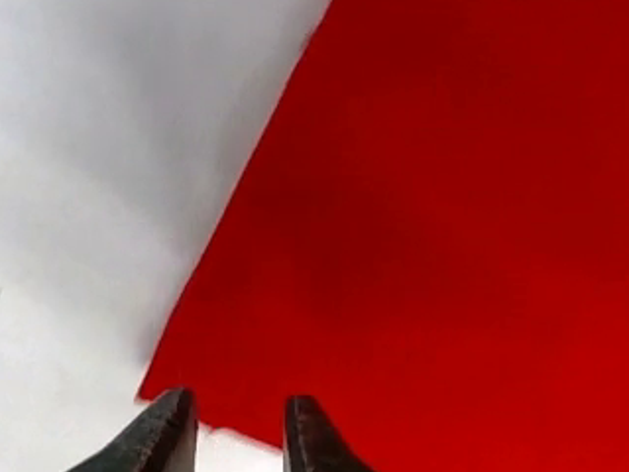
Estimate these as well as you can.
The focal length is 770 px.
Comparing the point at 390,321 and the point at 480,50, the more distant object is the point at 390,321.
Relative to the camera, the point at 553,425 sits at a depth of 163 mm.
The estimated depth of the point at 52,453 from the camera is 224 mm.
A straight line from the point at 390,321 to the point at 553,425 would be 42 mm long.
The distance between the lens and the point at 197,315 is 174 mm.
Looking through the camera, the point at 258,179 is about 149 mm away.
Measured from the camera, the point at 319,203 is 149 mm away.
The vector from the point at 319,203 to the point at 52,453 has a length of 132 mm.
